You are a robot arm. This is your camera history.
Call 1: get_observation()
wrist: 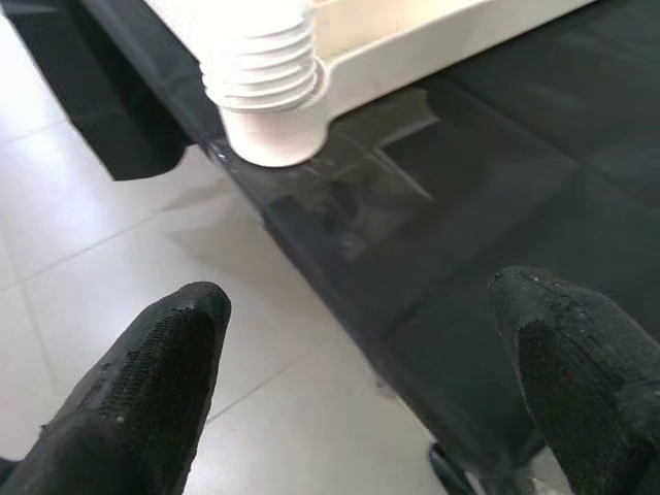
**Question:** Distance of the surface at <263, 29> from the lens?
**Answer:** 8.0 inches

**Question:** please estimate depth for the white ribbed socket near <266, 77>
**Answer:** 8.6 inches

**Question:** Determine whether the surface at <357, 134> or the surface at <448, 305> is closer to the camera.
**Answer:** The surface at <448, 305>

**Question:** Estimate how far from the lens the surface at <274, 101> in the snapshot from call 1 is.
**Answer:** 9.1 inches

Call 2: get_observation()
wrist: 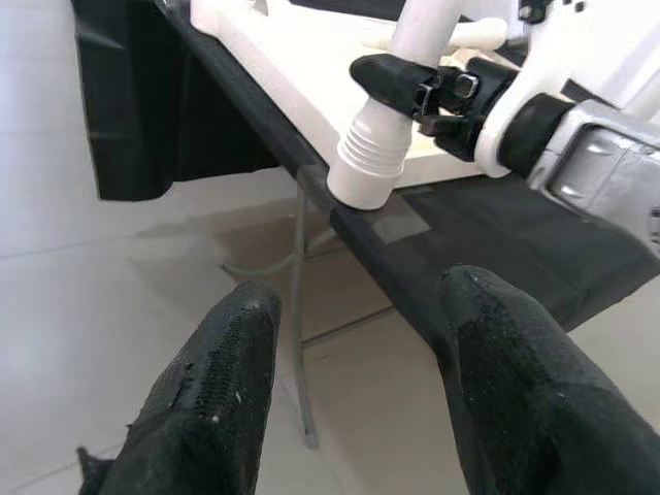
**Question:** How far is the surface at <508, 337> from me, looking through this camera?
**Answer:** 2.7 inches

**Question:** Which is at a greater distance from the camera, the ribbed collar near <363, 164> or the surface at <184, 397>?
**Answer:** The ribbed collar near <363, 164>

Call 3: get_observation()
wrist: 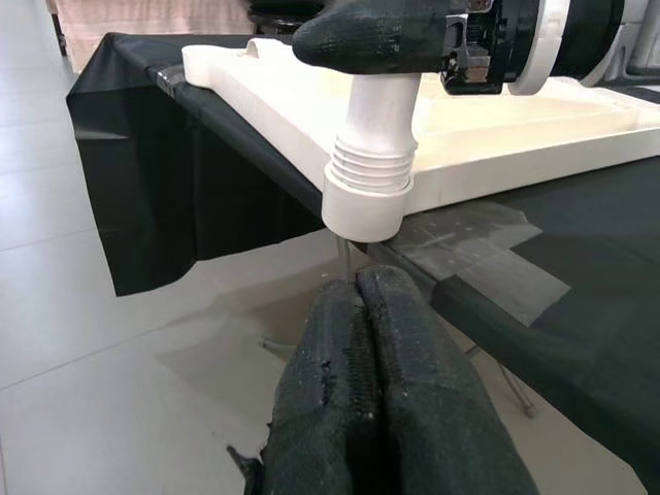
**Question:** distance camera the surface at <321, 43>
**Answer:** 7.6 inches

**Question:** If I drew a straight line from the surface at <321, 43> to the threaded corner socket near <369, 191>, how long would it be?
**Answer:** 3.6 inches

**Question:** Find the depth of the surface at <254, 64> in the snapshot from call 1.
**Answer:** 8.3 inches

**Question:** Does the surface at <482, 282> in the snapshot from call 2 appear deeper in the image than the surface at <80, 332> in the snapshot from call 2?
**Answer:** No

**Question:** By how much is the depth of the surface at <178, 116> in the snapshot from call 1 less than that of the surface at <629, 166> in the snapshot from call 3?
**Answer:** 4.1 inches

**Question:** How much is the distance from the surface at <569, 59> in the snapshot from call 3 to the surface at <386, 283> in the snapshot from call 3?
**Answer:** 6.6 inches

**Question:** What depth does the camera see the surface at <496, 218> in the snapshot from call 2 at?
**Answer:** 15.5 inches

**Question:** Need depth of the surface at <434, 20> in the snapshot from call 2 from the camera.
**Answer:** 9.8 inches

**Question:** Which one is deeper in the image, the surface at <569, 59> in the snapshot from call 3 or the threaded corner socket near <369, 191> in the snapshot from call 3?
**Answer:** The threaded corner socket near <369, 191> in the snapshot from call 3

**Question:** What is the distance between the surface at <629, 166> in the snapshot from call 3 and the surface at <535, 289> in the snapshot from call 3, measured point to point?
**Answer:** 10.9 inches

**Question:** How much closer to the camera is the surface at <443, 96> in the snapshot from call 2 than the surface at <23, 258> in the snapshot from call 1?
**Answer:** 25.8 inches

